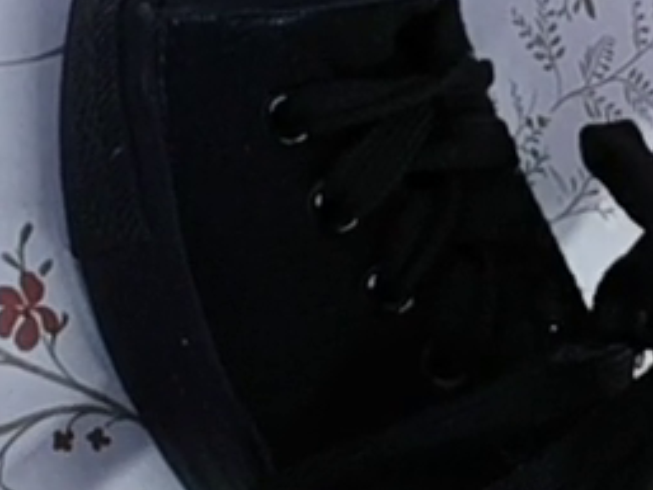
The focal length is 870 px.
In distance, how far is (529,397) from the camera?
132mm

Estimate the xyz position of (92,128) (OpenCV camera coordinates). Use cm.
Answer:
(-3.9, -1.9, 13.9)

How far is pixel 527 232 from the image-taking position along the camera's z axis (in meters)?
0.155

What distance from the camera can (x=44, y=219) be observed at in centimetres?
15.0

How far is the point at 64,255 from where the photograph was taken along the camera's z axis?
0.495 feet

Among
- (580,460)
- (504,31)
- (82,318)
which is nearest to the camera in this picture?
(580,460)

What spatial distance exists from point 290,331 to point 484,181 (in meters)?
0.044

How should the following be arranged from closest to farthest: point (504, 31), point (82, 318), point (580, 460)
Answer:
1. point (580, 460)
2. point (82, 318)
3. point (504, 31)

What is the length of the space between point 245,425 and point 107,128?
5.2 centimetres

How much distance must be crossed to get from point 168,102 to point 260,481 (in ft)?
0.201

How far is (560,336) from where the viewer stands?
14.9 centimetres

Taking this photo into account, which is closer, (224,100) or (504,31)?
(224,100)

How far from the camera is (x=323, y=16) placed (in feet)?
0.485

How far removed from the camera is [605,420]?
0.425 ft

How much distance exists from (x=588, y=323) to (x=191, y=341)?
7.1cm

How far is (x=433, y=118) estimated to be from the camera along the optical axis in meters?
0.151

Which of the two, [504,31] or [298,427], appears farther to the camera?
[504,31]

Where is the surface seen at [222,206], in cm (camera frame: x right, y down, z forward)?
(-1.7, -0.6, 13.7)

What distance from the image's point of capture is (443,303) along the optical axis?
14.4 centimetres

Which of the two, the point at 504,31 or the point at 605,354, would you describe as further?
the point at 504,31

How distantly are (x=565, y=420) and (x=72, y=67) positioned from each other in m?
0.102

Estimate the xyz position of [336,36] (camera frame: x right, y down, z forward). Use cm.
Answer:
(0.2, -3.6, 14.9)
